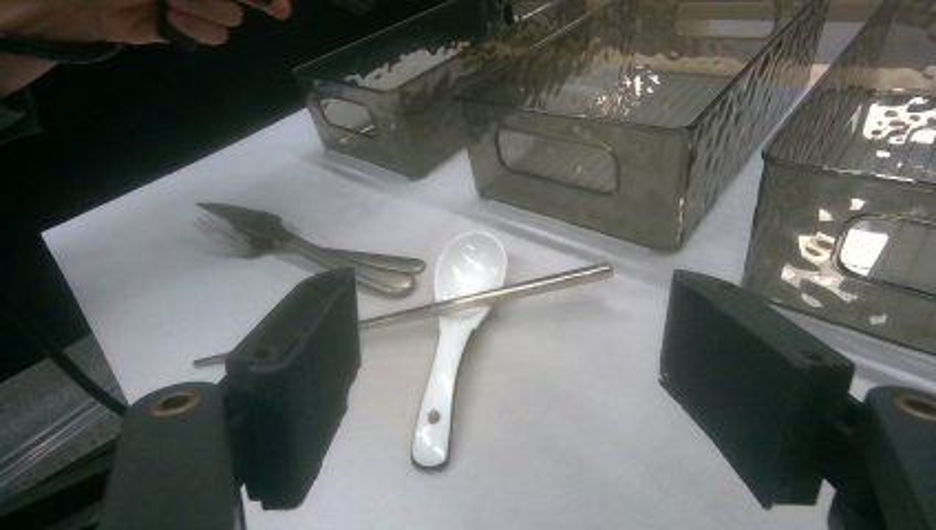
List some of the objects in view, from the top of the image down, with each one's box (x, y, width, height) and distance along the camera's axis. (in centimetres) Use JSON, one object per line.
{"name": "transparent gray plastic bin", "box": [459, 0, 369, 250], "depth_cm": 23.4}
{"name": "transparent gray plastic bin", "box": [744, 0, 192, 353], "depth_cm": 18.3}
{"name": "transparent gray plastic bin", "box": [294, 0, 302, 179], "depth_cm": 35.3}
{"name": "metal fork", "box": [194, 214, 223, 84], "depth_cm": 31.2}
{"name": "white spoon", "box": [413, 232, 95, 236], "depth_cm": 27.9}
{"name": "metal chopstick", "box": [194, 263, 420, 104], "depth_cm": 24.7}

